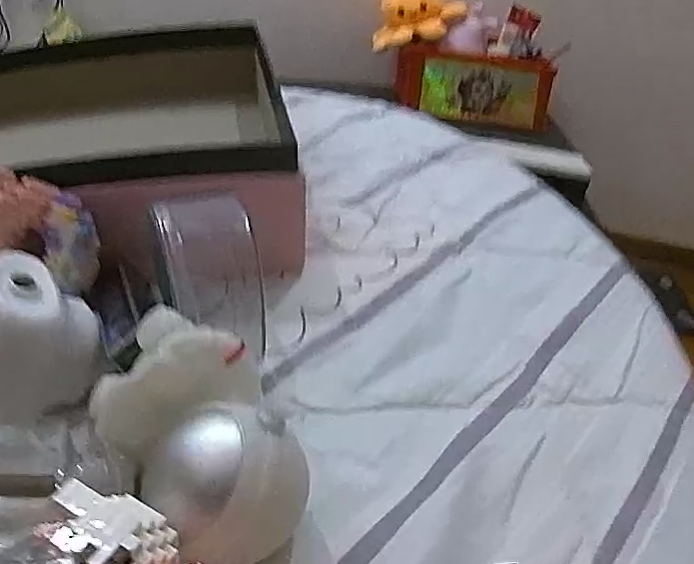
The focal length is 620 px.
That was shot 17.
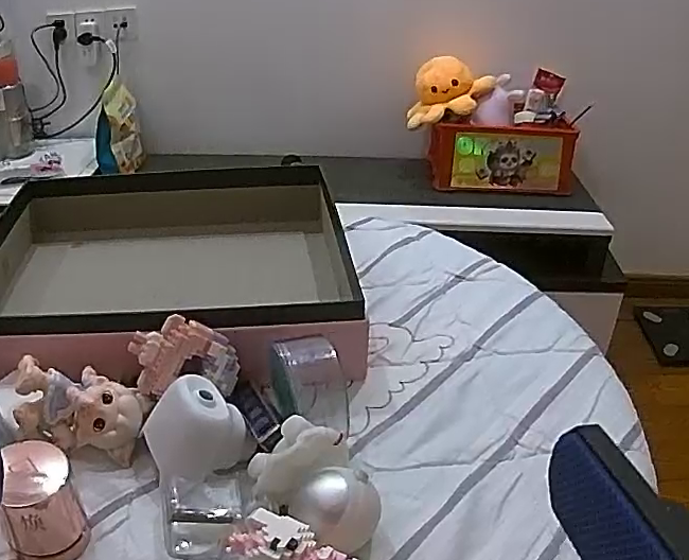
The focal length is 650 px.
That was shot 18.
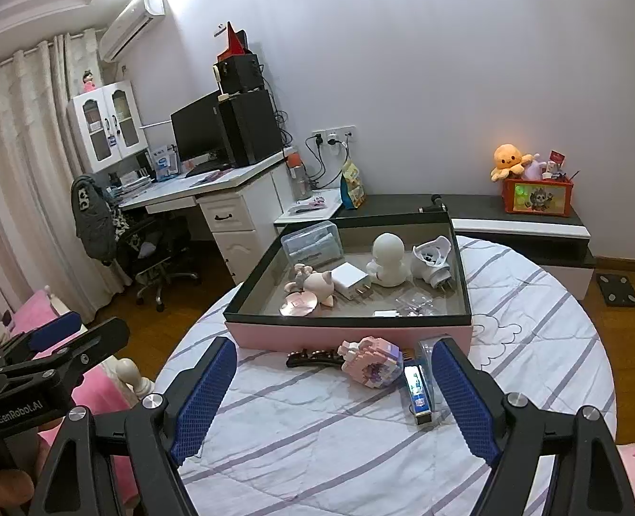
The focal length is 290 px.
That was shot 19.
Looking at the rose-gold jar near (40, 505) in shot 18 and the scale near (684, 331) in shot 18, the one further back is the scale.
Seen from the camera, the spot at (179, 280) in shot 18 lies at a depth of 51.3 centimetres.
